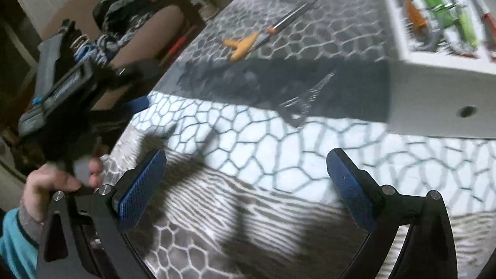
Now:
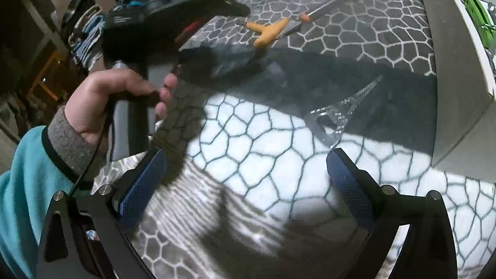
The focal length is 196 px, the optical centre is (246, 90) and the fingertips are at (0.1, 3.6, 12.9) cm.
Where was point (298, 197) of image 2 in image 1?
[278, 170]
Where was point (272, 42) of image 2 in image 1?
[245, 55]
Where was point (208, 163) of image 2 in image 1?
[204, 157]
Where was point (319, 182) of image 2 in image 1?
[294, 155]
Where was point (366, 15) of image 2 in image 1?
[324, 20]
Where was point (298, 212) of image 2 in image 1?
[280, 181]
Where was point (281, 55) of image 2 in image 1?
[254, 64]
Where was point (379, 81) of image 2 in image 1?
[335, 72]
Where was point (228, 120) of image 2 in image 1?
[217, 121]
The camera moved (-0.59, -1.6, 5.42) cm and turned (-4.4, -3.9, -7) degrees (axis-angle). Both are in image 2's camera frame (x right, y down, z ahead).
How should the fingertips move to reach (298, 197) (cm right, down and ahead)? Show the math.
Match in image 1: (278, 170)
Lens distortion: too large to triangulate
Depth by eye ≈ 14.1 cm
Right of the camera ≈ 4.3 cm
Down from the camera ≈ 8.9 cm
From the fingertips = (right, down, depth) - fingertips = (4.3, 8.9, 14.1) - (0.1, 3.6, 12.9) = (4.2, 5.3, 1.2) cm
If I closed now, would that point be between the fingertips? no
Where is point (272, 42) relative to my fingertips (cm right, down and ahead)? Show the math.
Match in image 1: (245, 55)
Lens distortion: small
Corrected for the turn = (245, 55) rotated by (4.4, 3.9, 7) degrees = (264, 40)
Disparity in x = 264 - 272 = -8 px, too small to triangulate
Depth by eye ≈ 28.6 cm
Right of the camera ≈ 3.9 cm
Down from the camera ≈ -7.2 cm
From the fingertips = (right, down, depth) - fingertips = (3.9, -7.2, 28.6) - (0.1, 3.6, 12.9) = (3.8, -10.8, 15.7) cm
If I closed now, would that point be between the fingertips? no
